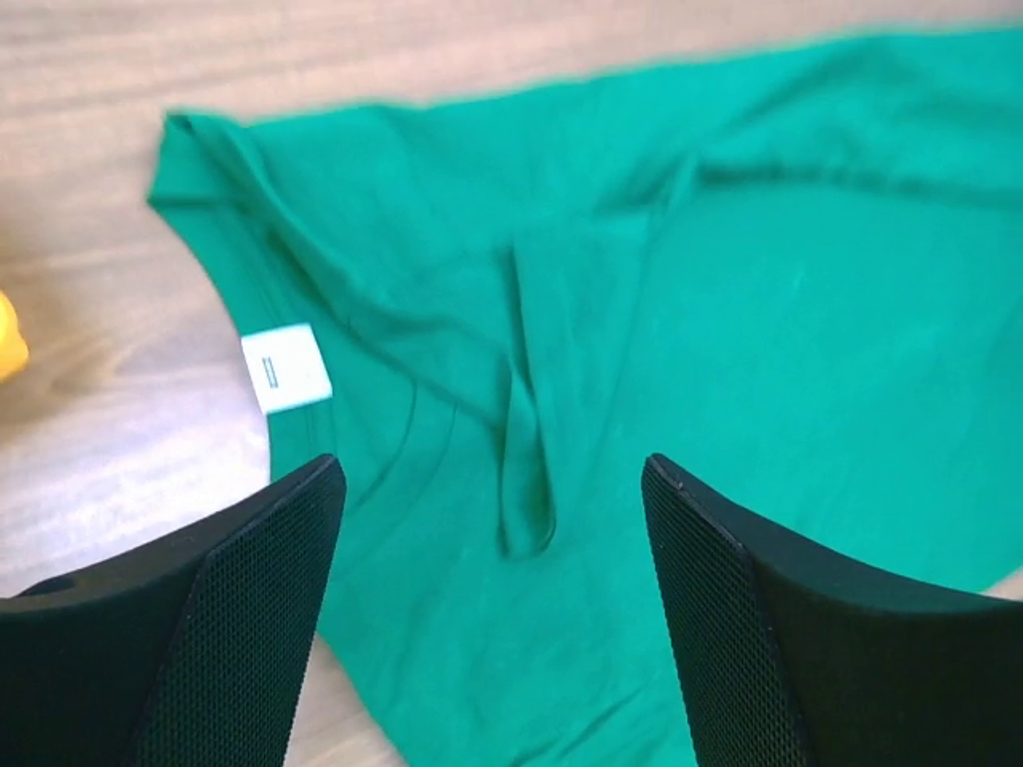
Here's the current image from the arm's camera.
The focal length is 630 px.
- Based on this photo, what's the distance between the green cloth at 744,267 and the small white neck tag at 290,376?
A. 25.0 centimetres
B. 16.8 centimetres
- A.
- the green cloth at 744,267 or the small white neck tag at 290,376 nearer to camera
A. the green cloth
B. the small white neck tag
- B.
- Any idea how wide the small white neck tag at 290,376 is?
A. 13.2 centimetres
B. 2.9 centimetres
C. 4.9 centimetres
D. 8.0 centimetres
- B.
